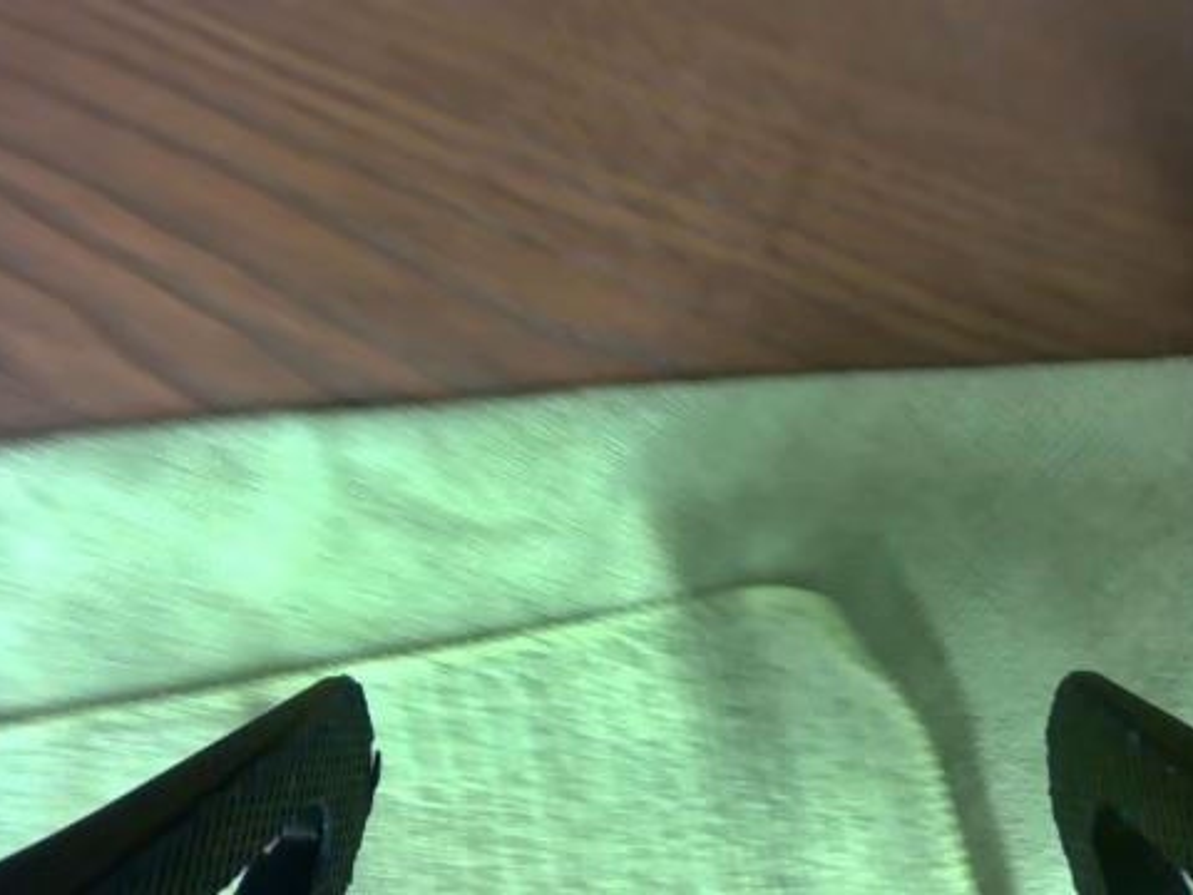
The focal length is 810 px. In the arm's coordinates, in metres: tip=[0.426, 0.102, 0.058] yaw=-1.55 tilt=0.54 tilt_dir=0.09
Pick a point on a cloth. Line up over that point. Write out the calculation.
Cloth: pixel (714, 607)
Where the gripper would land: (712, 653)
Gap right in the image ≈ 0.000 m
Gap up in the image ≈ 0.010 m
Image right, in the arm's axes = (cos(yaw), sin(yaw)) = (cos(-1.55), sin(-1.55)) = (0.021, -1.000)
Image up, in the arm's axes = (-sin(yaw), cos(yaw)) = (1.000, 0.021)
Move = gap right × image right + gap up × image up = 0.000 × (0.021, -1.000) + 0.010 × (1.000, 0.021) = (0.010, 0.000) m
New position = tip + move = (0.426, 0.102) + (0.010, 0.000) = (0.436, 0.102) m
Distance to move = √(0.010² + 0.000²) = 0.010 m
Lined up already (within 0.02 m)? 0.010 < 0.02, so yes
